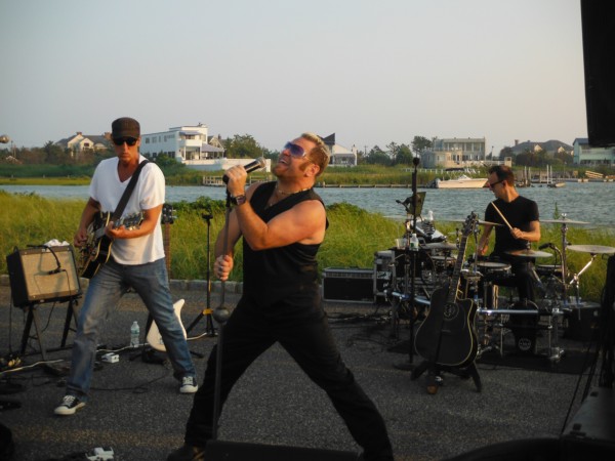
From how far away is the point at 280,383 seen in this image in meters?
6.79

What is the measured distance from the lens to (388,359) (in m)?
7.86

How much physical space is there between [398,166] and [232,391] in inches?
2336

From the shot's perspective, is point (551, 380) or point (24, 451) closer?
point (24, 451)

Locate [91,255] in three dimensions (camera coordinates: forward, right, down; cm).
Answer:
(605, -167, 19)

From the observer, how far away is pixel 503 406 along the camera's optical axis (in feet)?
20.6

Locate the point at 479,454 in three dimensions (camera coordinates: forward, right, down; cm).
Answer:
(305, 67, 87)

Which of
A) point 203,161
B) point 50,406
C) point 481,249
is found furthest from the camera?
point 203,161

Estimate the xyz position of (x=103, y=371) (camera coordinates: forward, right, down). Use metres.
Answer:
(7.27, -1.90, 1.31)

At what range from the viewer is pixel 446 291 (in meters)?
7.29

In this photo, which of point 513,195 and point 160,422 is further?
point 513,195

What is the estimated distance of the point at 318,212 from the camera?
4.28 m

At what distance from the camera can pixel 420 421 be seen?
5.84m

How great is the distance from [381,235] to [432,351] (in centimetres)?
934

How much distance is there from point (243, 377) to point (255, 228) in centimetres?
324

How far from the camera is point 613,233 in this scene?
1596 centimetres

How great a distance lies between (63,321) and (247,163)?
6.36m

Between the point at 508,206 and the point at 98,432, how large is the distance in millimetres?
5228

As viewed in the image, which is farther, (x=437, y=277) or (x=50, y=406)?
(x=437, y=277)

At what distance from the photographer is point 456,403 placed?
639cm

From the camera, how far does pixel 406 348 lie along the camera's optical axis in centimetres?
829

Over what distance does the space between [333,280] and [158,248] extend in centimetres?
497

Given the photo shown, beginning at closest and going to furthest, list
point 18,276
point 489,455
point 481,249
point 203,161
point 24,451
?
point 489,455 → point 24,451 → point 18,276 → point 481,249 → point 203,161
